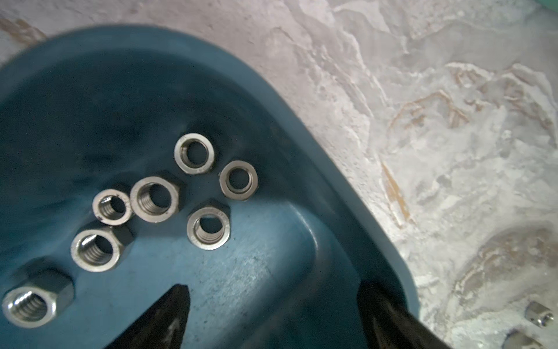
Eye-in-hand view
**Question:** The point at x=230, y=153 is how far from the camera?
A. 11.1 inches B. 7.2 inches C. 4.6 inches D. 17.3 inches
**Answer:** C

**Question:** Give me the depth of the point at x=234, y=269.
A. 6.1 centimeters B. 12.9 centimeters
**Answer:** B

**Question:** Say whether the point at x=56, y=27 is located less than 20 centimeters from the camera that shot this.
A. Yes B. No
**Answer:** A

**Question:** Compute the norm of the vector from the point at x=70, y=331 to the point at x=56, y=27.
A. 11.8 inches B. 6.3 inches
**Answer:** B

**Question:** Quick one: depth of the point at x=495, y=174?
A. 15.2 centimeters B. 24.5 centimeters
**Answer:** A

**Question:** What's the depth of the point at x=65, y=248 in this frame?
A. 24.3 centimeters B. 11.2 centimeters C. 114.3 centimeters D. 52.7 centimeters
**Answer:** B

